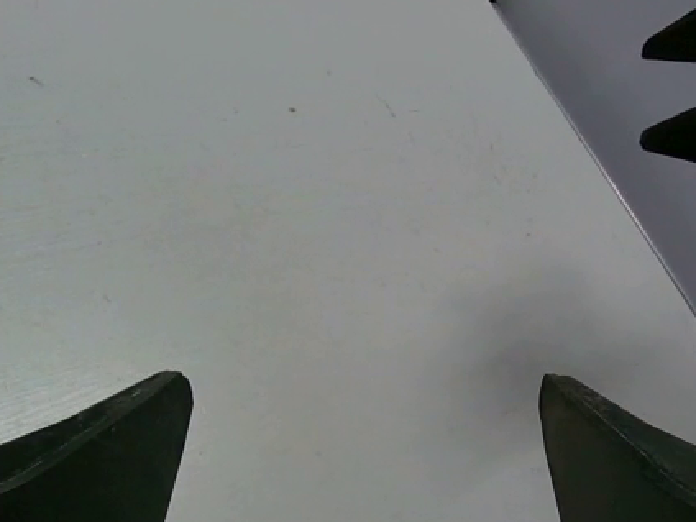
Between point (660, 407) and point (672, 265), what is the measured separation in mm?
261

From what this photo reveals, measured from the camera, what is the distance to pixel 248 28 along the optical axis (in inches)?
24.46

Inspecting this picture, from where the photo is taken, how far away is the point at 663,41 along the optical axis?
1.336 feet

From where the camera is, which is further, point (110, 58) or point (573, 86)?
point (573, 86)

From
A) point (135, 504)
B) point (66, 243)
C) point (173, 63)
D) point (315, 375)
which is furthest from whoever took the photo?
point (173, 63)

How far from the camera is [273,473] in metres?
0.42

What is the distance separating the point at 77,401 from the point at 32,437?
1.028ft

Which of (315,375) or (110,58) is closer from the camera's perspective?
(315,375)

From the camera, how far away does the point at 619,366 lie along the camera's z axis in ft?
2.06

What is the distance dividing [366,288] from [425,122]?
22.8 centimetres

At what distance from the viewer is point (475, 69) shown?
765 mm

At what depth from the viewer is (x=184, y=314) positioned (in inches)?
17.71

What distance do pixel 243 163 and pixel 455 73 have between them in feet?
1.04

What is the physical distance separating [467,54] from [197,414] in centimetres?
54.7

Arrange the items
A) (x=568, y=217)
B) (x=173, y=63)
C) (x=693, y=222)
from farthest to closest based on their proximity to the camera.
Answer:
1. (x=693, y=222)
2. (x=568, y=217)
3. (x=173, y=63)

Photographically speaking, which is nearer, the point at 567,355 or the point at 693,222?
the point at 567,355

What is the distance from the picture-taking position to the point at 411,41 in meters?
0.73

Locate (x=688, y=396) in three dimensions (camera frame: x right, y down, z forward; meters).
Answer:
(0.364, 0.144, 0.656)

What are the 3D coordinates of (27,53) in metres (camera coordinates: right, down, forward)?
(-0.235, -0.151, 0.498)

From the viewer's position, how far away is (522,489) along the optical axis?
501mm

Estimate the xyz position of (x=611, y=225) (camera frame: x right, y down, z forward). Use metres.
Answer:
(0.308, -0.041, 0.741)

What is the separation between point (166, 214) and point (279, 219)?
89mm

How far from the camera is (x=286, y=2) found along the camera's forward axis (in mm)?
664
